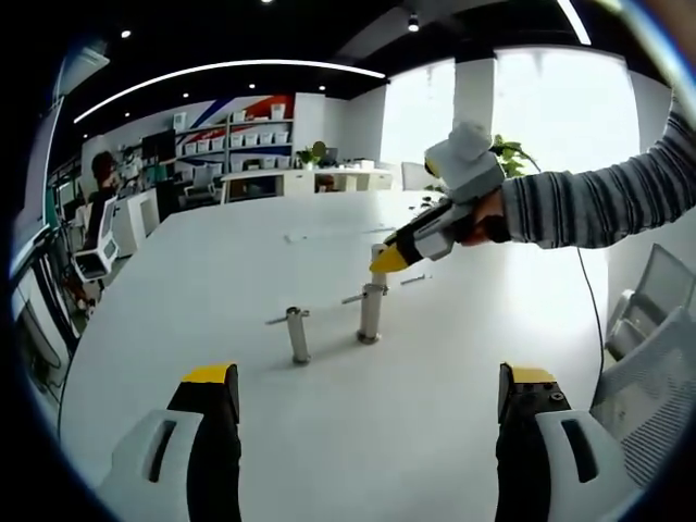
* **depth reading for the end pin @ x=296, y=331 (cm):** 19
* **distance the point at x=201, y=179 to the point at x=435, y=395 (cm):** 518
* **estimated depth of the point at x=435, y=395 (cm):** 18
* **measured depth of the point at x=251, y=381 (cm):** 18
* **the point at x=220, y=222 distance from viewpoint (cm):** 61
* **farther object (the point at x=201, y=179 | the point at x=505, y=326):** point at x=201, y=179
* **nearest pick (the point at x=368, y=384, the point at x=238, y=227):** point at x=368, y=384
